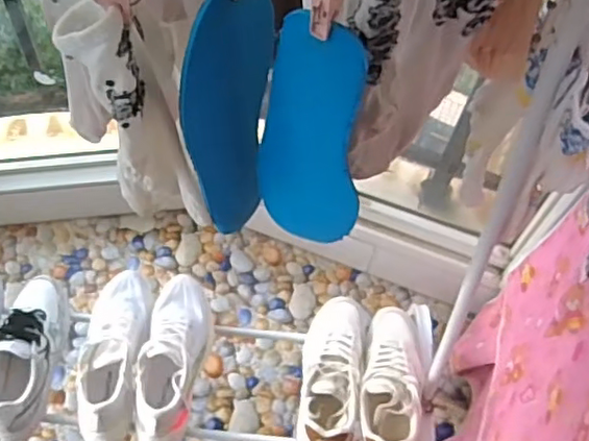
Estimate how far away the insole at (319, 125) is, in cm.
49.5
